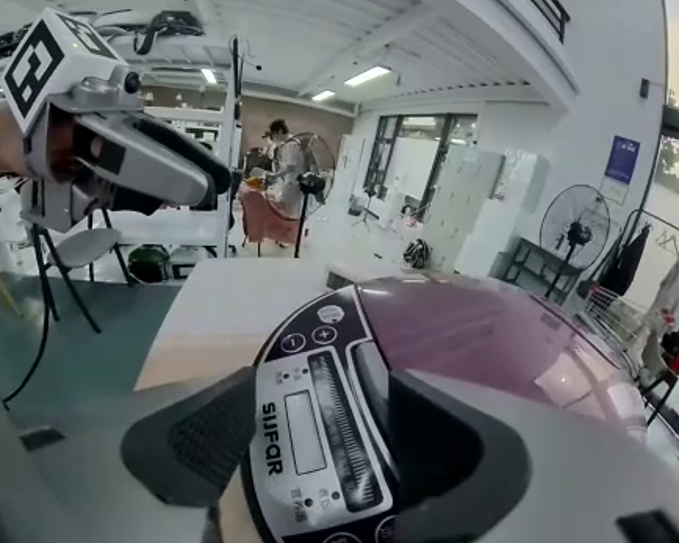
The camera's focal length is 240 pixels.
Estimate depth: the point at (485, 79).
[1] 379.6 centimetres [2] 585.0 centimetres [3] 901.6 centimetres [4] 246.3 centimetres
[4] 246.3 centimetres
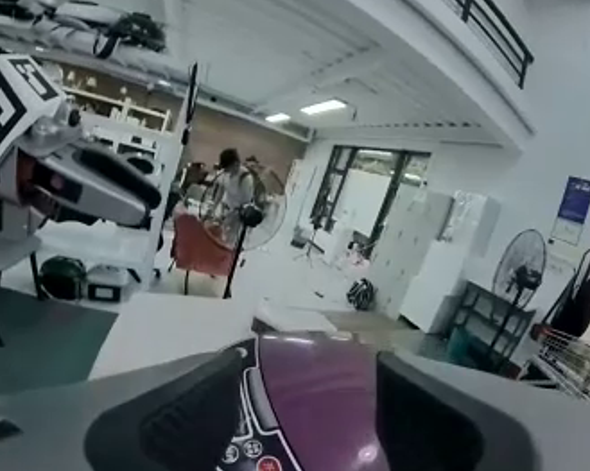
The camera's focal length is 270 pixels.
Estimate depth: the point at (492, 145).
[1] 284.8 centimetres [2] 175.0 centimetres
[1] 284.8 centimetres
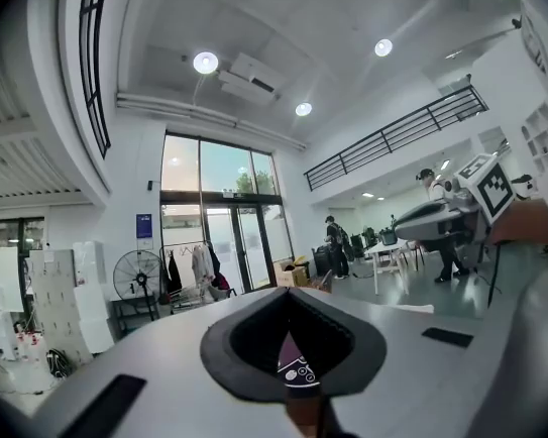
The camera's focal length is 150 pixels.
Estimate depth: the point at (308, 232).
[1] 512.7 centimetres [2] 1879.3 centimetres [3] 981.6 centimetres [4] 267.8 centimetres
[1] 512.7 centimetres
